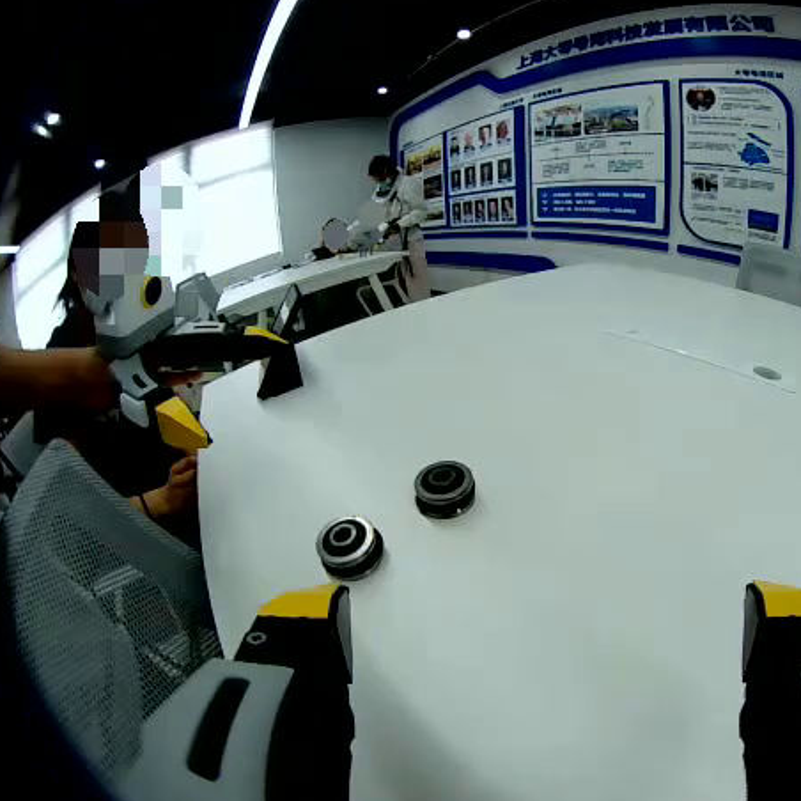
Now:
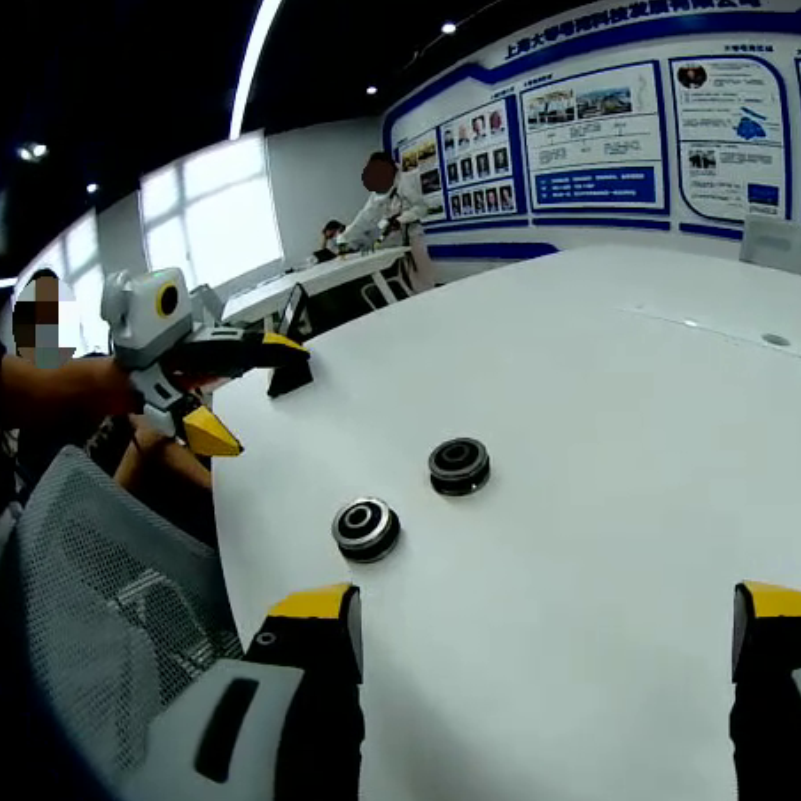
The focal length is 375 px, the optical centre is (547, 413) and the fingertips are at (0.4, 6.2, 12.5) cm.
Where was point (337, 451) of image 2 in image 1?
[324, 462]
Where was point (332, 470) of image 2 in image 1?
[317, 481]
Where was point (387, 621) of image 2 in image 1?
[373, 634]
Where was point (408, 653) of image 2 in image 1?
[395, 664]
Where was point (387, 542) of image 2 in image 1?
[371, 561]
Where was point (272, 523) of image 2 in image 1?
[256, 531]
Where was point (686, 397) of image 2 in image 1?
[675, 429]
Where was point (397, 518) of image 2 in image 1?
[382, 538]
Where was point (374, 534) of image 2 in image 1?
[359, 553]
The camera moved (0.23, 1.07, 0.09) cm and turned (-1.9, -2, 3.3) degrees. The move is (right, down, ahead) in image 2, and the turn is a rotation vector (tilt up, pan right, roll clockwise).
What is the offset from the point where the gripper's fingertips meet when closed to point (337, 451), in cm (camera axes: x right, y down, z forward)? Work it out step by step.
Same point in image 1: (324, 462)
Lens distortion: too large to triangulate
Depth ≈ 29.7 cm
Right of the camera ≈ -18.8 cm
Down from the camera ≈ 3.3 cm
Offset = (right, down, depth) - fingertips = (-18.8, 3.3, 29.7) - (0.4, 6.2, 12.5) = (-19.2, -2.9, 17.2) cm
Between the fingers? no
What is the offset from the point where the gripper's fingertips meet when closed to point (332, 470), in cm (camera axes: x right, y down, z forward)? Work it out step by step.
Same point in image 1: (317, 481)
Lens distortion: too large to triangulate
Depth ≈ 27.5 cm
Right of the camera ≈ -18.1 cm
Down from the camera ≈ 4.8 cm
Offset = (right, down, depth) - fingertips = (-18.1, 4.8, 27.5) - (0.4, 6.2, 12.5) = (-18.5, -1.4, 15.0) cm
Between the fingers? no
